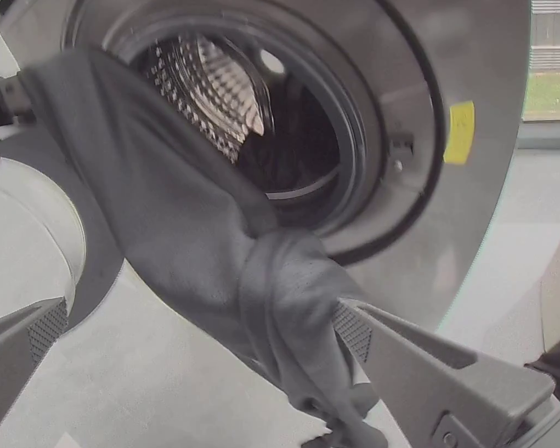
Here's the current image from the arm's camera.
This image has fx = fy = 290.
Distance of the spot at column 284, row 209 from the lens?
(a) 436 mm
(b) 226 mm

a

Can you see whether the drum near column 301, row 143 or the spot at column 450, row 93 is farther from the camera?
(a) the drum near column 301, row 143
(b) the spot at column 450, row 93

a

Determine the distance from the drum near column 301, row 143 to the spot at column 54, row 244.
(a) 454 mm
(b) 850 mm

a

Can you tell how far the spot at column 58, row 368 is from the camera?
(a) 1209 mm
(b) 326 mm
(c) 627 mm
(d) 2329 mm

c

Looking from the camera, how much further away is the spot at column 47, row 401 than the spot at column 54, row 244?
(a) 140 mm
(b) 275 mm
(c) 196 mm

b

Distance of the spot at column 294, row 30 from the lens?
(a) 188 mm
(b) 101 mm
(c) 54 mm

a

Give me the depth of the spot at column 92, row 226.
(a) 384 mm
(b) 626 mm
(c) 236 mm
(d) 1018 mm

a

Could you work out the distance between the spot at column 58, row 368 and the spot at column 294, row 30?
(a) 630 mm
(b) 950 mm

b

